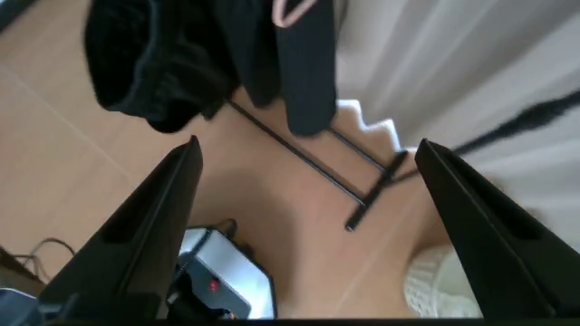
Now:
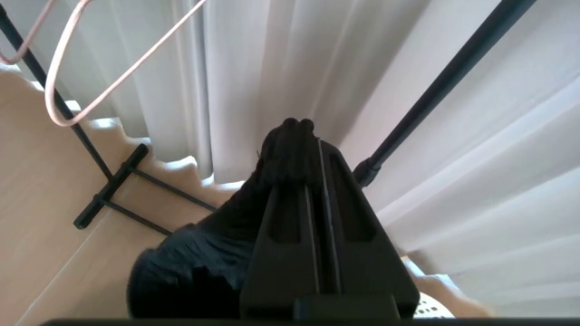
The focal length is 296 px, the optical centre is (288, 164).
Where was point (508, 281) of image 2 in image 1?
out of view
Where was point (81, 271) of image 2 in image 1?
[207, 156]
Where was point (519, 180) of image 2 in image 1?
out of view
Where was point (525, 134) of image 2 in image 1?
out of view
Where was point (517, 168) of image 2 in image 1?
out of view
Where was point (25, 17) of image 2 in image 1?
out of view
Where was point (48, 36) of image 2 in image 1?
out of view
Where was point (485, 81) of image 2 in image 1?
out of view
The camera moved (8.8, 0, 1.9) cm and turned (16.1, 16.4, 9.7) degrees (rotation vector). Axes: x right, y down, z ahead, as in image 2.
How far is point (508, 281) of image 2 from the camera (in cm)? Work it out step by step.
In image 1: out of view, so can't triangulate
Estimated depth ≈ 100.9 cm
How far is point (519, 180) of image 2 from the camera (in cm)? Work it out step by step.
In image 1: out of view, so can't triangulate
Estimated depth ≈ 62.0 cm
